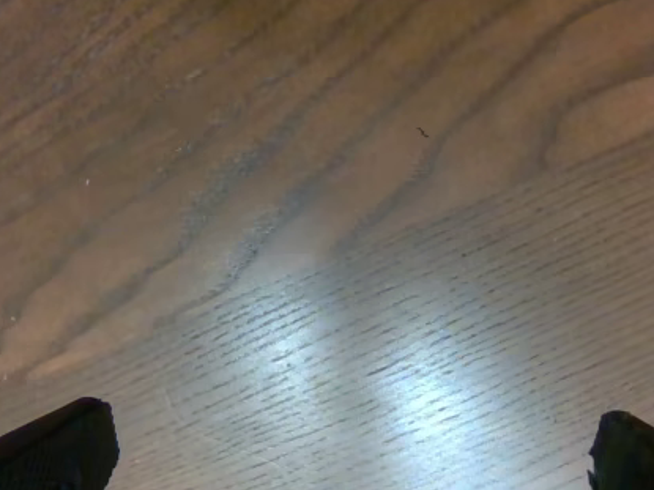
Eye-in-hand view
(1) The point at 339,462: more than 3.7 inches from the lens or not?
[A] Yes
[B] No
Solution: [A]
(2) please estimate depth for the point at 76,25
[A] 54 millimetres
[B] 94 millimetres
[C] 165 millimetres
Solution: [C]
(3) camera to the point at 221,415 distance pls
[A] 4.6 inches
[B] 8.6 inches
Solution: [B]
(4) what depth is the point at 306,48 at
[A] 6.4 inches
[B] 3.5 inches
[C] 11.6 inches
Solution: [A]
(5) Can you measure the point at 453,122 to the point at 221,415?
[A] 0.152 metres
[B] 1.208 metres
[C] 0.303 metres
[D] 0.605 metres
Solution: [A]
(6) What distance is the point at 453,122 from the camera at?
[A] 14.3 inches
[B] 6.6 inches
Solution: [B]
